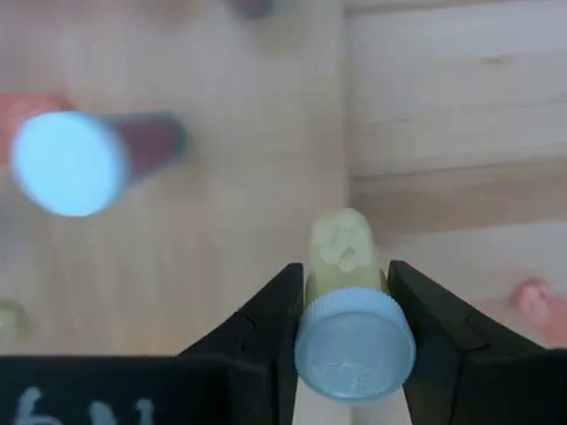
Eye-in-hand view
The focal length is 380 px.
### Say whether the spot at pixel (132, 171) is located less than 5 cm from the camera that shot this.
no

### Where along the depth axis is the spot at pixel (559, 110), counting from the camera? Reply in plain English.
The z-distance from the camera to the spot at pixel (559, 110) is 18.3 cm.

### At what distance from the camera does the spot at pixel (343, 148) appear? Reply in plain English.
The depth of the spot at pixel (343, 148) is 15.5 cm.

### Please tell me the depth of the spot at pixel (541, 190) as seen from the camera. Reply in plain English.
Relative to the camera, the spot at pixel (541, 190) sits at a depth of 19.6 cm.

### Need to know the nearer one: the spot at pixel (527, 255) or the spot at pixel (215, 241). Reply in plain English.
Of the spot at pixel (527, 255) and the spot at pixel (215, 241), the shallower in depth is the spot at pixel (215, 241).

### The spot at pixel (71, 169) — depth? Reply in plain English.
From the look of it, the spot at pixel (71, 169) is 9.5 cm from the camera.

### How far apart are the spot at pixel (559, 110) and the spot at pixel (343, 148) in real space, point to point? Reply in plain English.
A string stretched from the spot at pixel (559, 110) to the spot at pixel (343, 148) would measure 12.1 cm.

